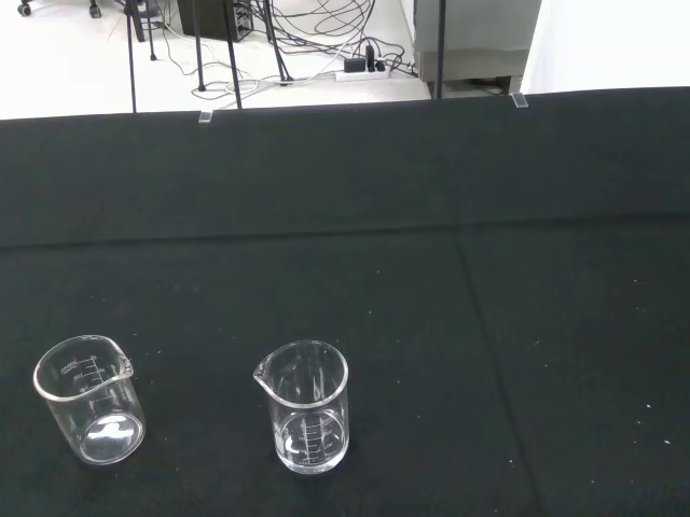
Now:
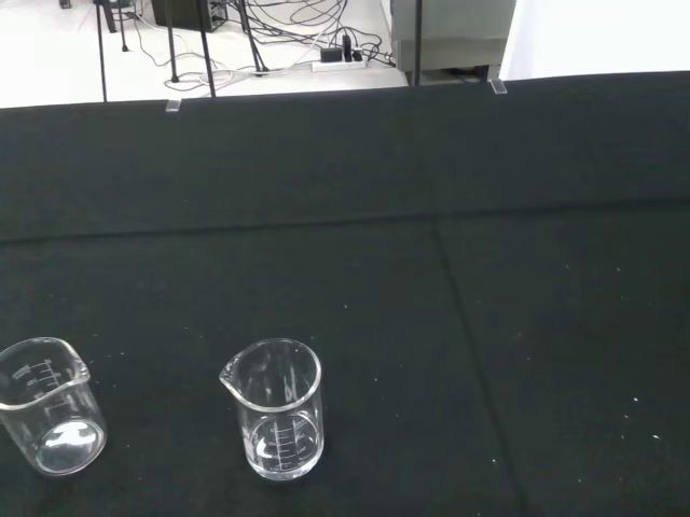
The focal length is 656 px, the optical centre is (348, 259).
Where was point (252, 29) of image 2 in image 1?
[277, 39]
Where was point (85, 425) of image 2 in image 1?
[125, 419]
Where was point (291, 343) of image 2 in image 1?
[320, 344]
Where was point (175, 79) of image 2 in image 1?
[202, 87]
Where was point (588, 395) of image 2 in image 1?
[602, 401]
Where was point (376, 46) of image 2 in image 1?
[399, 57]
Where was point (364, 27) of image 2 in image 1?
[388, 37]
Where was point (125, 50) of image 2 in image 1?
[153, 58]
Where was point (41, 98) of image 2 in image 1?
[72, 105]
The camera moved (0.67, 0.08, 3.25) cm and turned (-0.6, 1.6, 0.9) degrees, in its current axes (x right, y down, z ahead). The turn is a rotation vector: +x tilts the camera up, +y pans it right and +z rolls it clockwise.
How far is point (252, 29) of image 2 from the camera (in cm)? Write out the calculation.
Same point in image 1: (277, 39)
Lens distortion: small
With the camera's turn undone = (277, 39) rotated by (0.6, -1.6, -0.9) degrees = (255, 32)
Parallax in x = 255 - 252 = 3 px, too small to triangulate
Estimated depth ≈ 282.4 cm
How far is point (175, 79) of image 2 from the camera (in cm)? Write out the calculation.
Same point in image 1: (202, 87)
Lens distortion: small
With the camera's turn undone = (202, 87) rotated by (0.6, -1.6, -0.9) degrees = (179, 81)
Parallax in x = 179 - 175 = 4 px, too small to triangulate
Estimated depth ≈ 244.7 cm
